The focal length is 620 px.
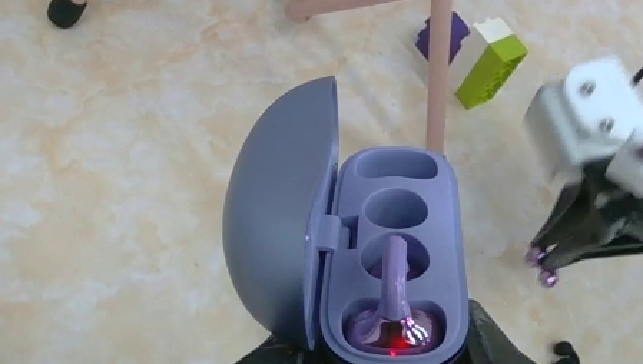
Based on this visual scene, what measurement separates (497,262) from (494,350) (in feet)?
1.222

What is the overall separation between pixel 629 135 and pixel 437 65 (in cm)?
17.5

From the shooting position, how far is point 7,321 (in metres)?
0.353

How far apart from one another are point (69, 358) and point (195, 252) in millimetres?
95

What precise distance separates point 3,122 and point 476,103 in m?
0.354

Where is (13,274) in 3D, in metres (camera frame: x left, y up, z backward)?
(0.173, -0.053, -0.368)

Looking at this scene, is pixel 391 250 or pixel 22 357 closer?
pixel 391 250

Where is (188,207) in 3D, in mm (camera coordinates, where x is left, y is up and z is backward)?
(85, -17, -417)

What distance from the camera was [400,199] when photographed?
5.16 inches

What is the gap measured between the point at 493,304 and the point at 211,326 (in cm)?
20.1

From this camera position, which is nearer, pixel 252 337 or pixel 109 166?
pixel 252 337

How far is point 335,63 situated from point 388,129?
2.85 inches

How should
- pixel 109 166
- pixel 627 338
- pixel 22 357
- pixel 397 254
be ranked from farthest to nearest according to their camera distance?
pixel 627 338 > pixel 109 166 > pixel 22 357 > pixel 397 254

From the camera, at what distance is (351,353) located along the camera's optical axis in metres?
0.103

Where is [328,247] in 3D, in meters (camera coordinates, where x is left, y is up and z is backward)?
(-0.002, -0.012, -0.115)

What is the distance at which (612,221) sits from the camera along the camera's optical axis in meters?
0.303

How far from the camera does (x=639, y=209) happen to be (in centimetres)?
29.6

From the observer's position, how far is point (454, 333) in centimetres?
10.5

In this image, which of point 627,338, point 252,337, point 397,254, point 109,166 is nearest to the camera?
point 397,254

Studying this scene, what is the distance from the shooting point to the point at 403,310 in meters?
0.102

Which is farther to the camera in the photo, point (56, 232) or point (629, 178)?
point (56, 232)

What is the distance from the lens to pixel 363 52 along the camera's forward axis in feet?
1.757

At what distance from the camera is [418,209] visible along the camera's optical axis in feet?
0.426
